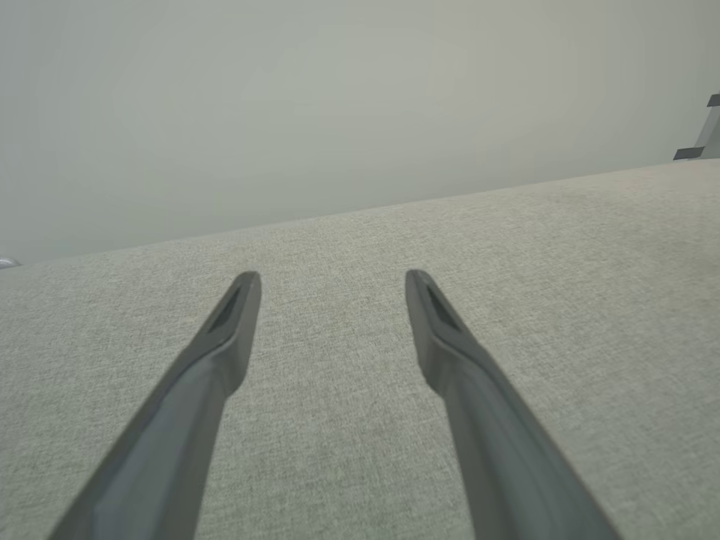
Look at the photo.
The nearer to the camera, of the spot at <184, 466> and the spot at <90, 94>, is the spot at <184, 466>.
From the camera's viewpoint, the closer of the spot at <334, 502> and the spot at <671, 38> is the spot at <334, 502>.
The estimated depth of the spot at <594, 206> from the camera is 13.3 inches.
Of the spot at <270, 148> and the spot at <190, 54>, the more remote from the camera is the spot at <270, 148>.
